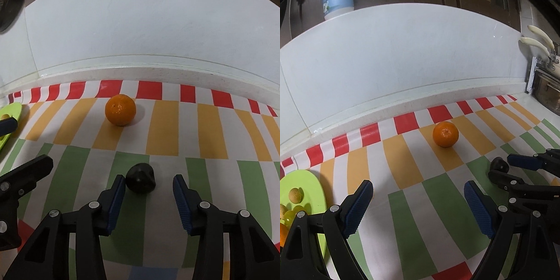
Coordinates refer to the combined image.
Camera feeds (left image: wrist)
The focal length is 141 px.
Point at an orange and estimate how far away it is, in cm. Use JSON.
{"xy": [120, 110], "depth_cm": 16.4}
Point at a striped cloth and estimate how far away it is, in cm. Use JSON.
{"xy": [211, 129], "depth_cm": 18.1}
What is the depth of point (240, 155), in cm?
15.3
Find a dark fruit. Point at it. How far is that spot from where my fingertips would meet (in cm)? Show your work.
Where the fingertips would meet: pixel (150, 179), depth ≈ 12.9 cm
Dark fruit: pixel (141, 177), depth ≈ 11.3 cm
Ahead = object depth - fingertip depth = 11.3 - 12.9 = -1.6 cm
Right of the fingertips ≈ -0.8 cm
Down from the fingertips ≈ -0.6 cm
Distance = √(ahead² + right² + down²) = √((-1.6)² + (-0.8)² + (-0.6)²) = 1.9 cm
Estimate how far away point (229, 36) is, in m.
0.165
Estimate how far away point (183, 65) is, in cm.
22.2
